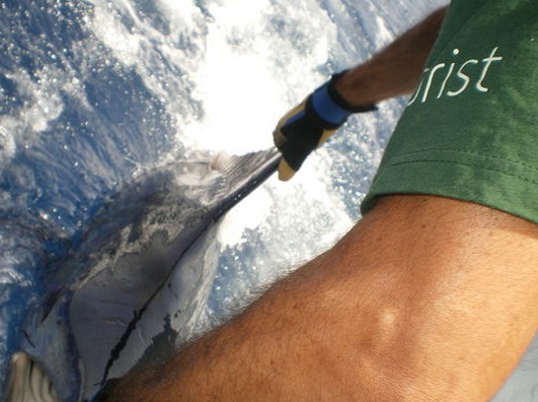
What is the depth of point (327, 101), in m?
1.16
